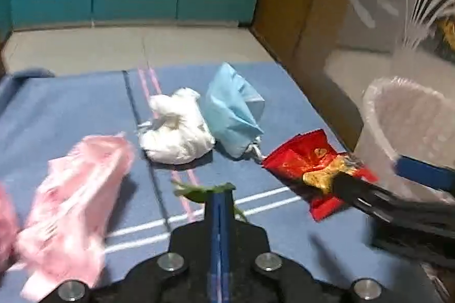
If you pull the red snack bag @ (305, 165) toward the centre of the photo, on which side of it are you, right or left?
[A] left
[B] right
[A]
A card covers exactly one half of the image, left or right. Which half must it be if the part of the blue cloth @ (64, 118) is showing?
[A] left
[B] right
[B]
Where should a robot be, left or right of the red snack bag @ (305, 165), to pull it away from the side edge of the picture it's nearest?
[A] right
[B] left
[B]
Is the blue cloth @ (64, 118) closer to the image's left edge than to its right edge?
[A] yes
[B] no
[A]
